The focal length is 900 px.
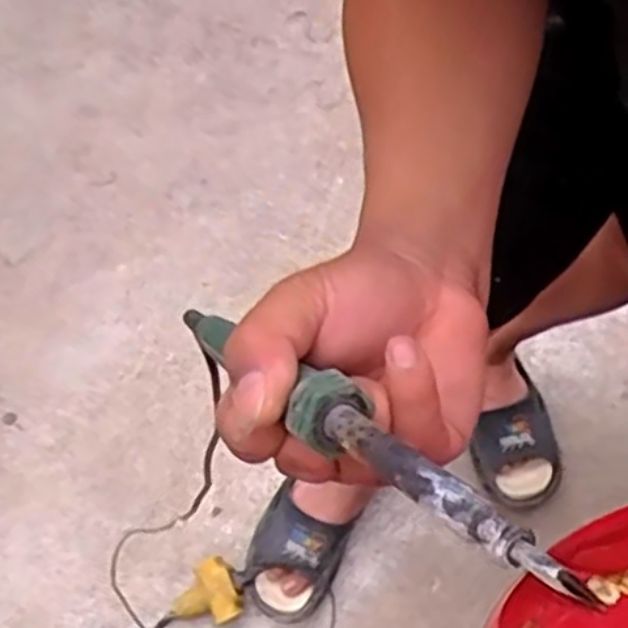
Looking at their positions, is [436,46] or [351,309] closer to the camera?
[351,309]

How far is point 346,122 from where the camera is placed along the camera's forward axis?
1.501 m

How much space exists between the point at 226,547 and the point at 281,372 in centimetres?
98.6

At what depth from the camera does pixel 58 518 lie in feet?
4.065

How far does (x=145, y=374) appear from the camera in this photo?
1288 millimetres

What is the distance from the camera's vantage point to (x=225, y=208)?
1.417m

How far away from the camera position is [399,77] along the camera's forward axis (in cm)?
43.8

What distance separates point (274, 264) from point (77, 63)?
0.530 meters

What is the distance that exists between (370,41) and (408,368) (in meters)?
0.219

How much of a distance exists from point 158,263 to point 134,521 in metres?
0.389

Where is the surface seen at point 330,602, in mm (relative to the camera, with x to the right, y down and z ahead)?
(21, 374, 1154)

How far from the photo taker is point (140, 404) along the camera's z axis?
1.255 m

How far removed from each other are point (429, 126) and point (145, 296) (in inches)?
38.31

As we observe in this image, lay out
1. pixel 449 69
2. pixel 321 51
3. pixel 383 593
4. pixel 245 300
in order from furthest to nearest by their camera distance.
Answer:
1. pixel 321 51
2. pixel 245 300
3. pixel 383 593
4. pixel 449 69

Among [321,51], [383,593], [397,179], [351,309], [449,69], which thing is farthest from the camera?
[321,51]

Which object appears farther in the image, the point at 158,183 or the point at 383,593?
the point at 158,183

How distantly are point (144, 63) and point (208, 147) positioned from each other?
205 millimetres

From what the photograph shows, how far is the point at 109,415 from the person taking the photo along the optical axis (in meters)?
1.332

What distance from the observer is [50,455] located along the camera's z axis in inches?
50.32

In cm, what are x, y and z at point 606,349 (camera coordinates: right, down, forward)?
(43.5, 5.4, 134.3)

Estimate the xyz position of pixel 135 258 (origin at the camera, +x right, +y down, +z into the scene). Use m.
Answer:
(-0.275, -0.086, 1.386)

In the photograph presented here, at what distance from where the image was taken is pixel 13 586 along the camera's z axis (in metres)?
1.187

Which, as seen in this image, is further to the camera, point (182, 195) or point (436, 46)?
point (182, 195)
